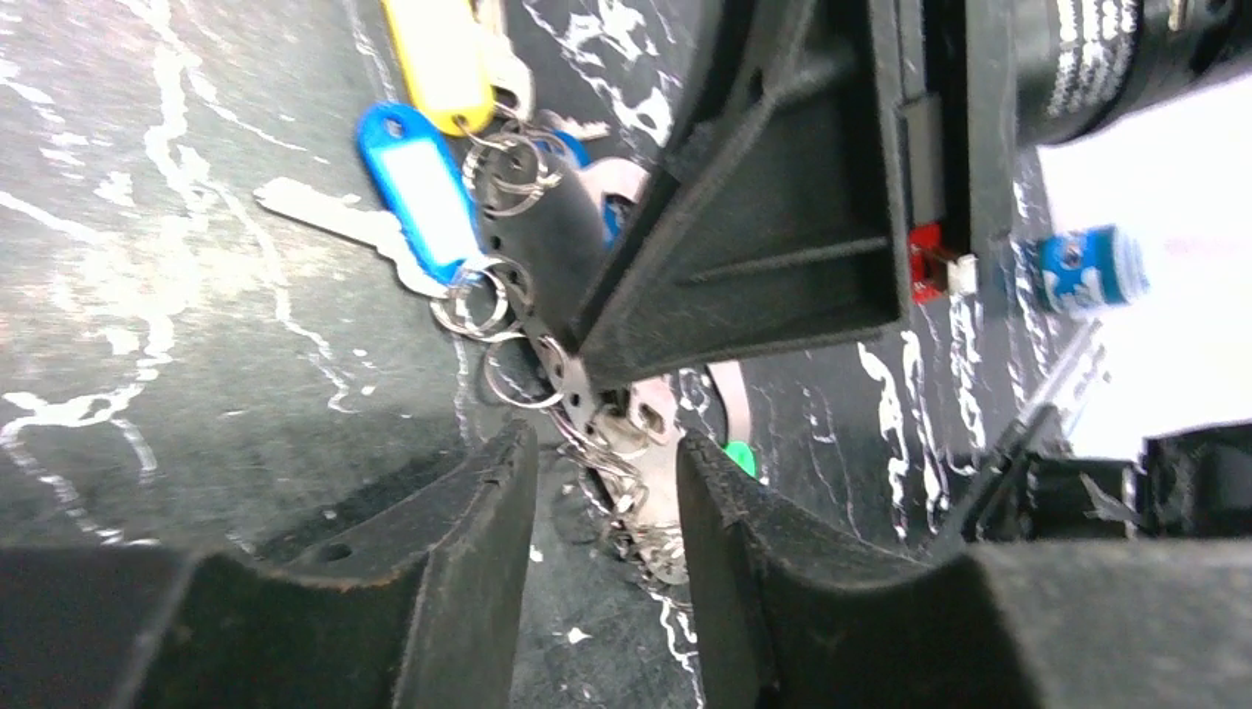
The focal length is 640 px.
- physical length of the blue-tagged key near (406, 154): 4.3 cm
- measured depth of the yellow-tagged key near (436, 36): 16.9 cm
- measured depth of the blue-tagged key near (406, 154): 16.0 cm
